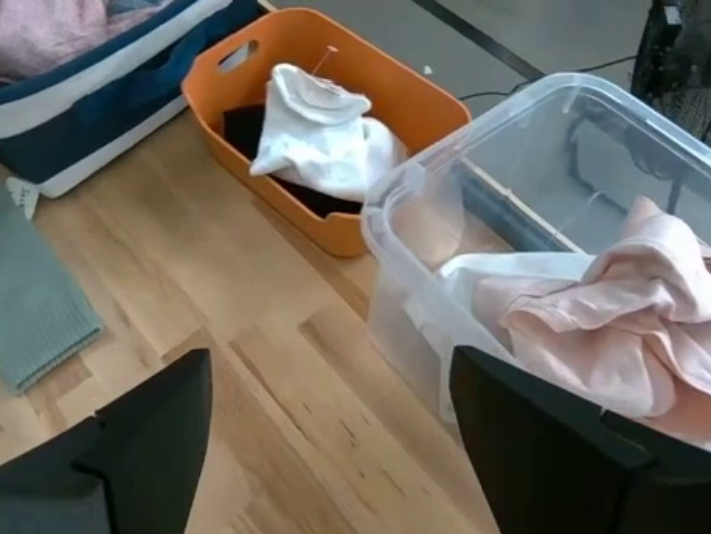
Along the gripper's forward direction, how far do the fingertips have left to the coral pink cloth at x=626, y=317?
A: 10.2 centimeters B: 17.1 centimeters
A
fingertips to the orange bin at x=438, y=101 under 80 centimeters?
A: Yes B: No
A
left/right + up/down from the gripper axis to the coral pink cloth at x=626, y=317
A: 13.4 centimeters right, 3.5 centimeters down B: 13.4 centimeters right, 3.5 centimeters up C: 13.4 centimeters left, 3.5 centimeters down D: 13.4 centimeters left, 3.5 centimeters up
A
